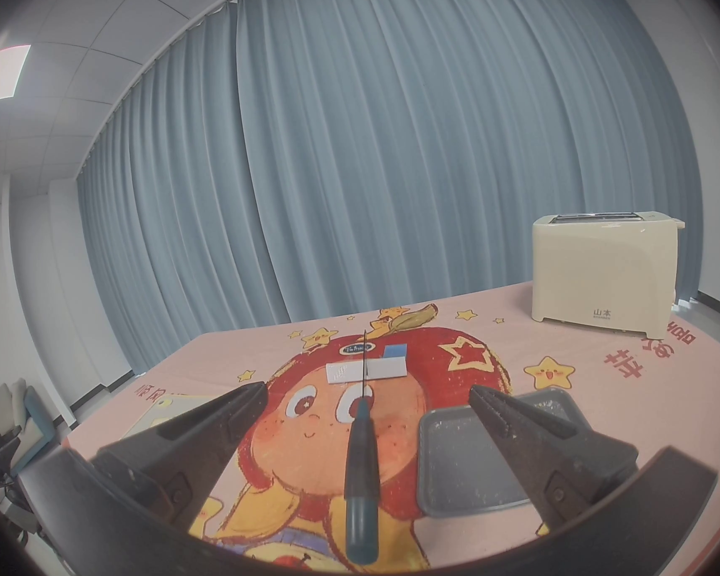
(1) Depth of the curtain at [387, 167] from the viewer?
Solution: 84.2 centimetres.
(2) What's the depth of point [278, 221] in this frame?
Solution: 100.0 centimetres.
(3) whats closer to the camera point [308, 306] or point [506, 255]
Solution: Point [506, 255].
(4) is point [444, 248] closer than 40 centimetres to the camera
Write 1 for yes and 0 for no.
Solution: 0
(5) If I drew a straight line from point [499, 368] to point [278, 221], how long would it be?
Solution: 104.7 centimetres.
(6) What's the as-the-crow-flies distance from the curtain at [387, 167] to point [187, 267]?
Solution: 140.1 centimetres.
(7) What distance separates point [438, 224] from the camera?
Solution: 86.8 centimetres.
